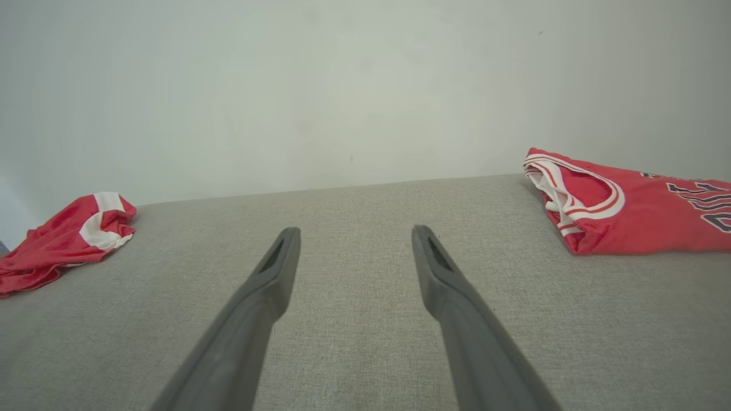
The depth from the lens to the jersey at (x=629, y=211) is 10.5 in.
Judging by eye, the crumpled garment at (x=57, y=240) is 15.4 in from the camera.
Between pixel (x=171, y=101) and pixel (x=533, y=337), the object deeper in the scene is pixel (x=171, y=101).
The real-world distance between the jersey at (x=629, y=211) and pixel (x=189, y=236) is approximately 20.8 in.
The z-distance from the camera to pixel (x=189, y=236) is 15.5 in.
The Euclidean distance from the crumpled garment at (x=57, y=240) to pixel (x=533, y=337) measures 24.2 in.
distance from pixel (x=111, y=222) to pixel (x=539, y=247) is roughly 24.0 in
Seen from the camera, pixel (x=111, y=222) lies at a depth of 17.2 in.
